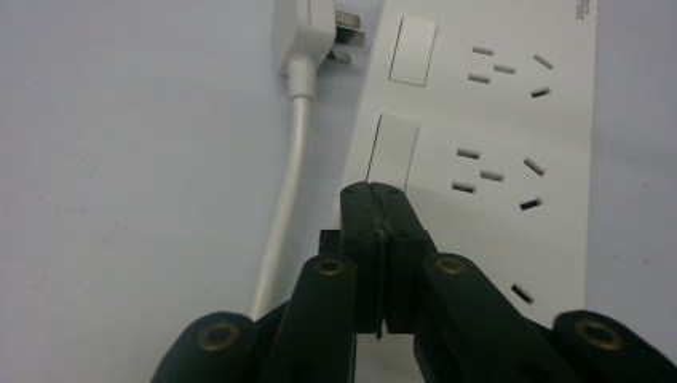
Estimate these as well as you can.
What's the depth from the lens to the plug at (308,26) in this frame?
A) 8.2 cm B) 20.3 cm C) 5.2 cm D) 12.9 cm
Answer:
D)
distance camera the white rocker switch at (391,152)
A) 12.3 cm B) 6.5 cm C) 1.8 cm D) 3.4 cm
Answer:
A)
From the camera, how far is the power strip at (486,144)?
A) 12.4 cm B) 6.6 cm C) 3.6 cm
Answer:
A)
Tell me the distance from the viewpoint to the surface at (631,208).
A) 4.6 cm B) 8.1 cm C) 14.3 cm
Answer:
C)
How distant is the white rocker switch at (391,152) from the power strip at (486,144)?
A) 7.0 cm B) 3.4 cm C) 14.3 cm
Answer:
B)
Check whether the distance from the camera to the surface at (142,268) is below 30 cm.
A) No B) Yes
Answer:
B)
